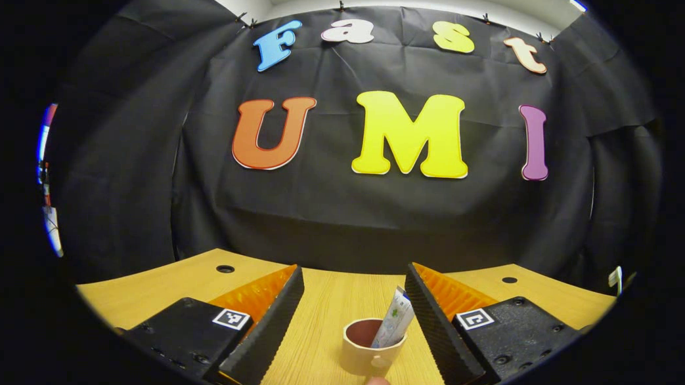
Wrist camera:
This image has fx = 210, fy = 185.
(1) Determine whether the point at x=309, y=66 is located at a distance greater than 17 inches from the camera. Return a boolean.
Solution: True
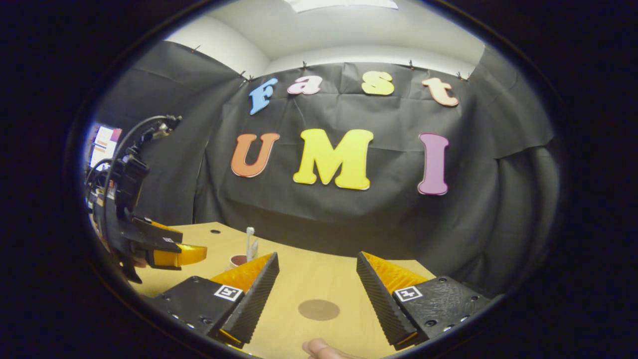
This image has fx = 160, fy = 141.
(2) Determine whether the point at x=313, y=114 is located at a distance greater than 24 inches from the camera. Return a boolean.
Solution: True
